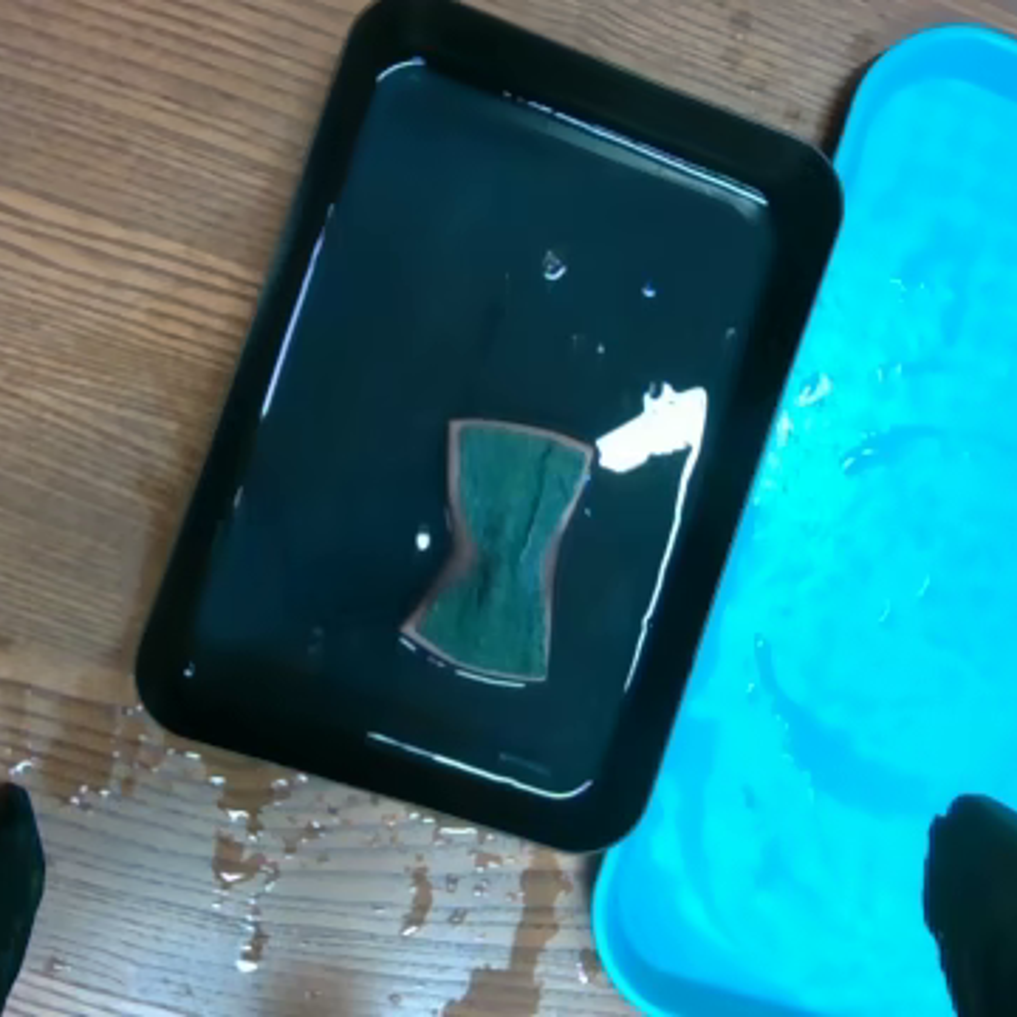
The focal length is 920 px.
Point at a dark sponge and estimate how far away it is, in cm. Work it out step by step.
Position in the image: (498, 546)
Edge pixels: (471, 672), (525, 427)
Size in the image = √((525 - 471)² + (672 - 427)²) = 251 px
Physical size ≈ 9.3 cm
Distance from the camera = focal length × physical size / size in the image = 920 × 9.3 / 251 = 34.1 cm
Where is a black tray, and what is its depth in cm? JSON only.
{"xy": [461, 758], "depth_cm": 35.7}
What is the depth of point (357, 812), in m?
0.356
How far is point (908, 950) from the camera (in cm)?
37.9
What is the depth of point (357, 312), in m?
0.349
